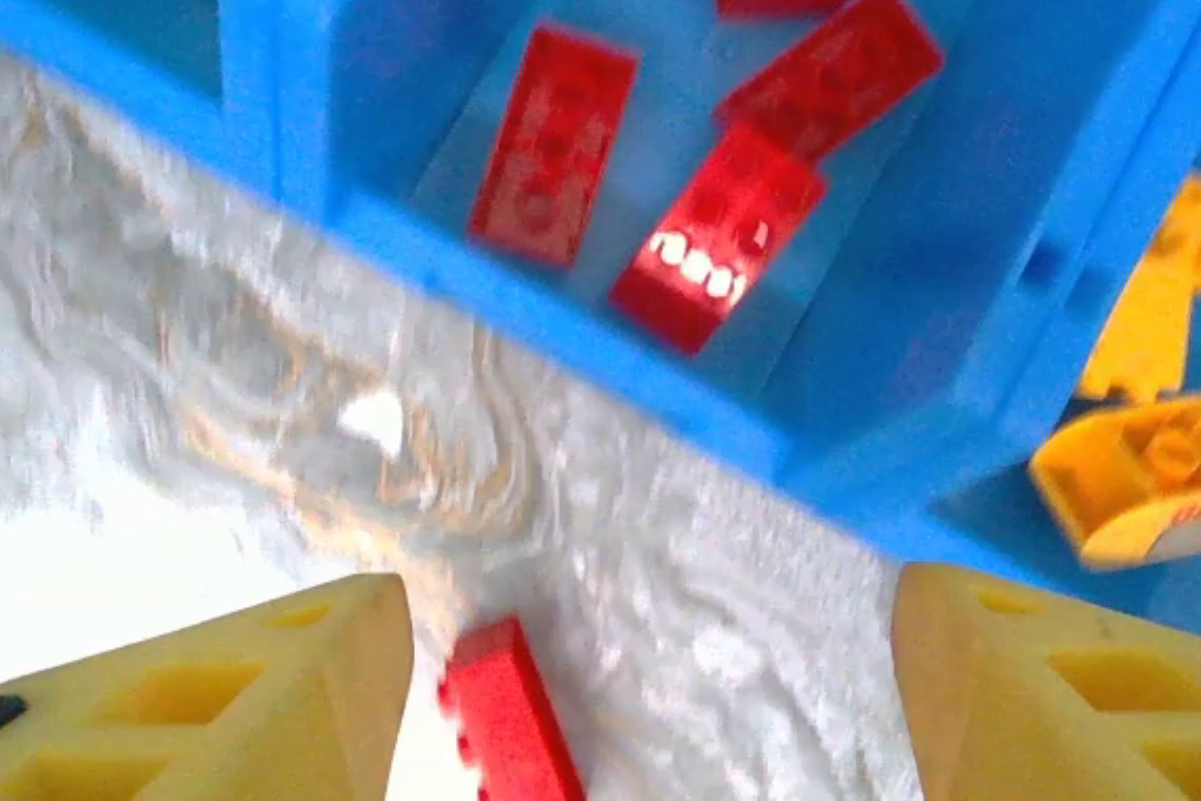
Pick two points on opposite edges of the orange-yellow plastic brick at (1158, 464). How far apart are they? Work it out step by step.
Real size ≈ 4.8 cm
Endpoints: (1149, 407), (1175, 558)
Size in pixels = √((1175 − 1149)² + (558 − 407)²) = 153 px
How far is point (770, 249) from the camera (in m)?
0.228
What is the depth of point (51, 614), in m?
0.241
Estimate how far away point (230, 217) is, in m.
0.250
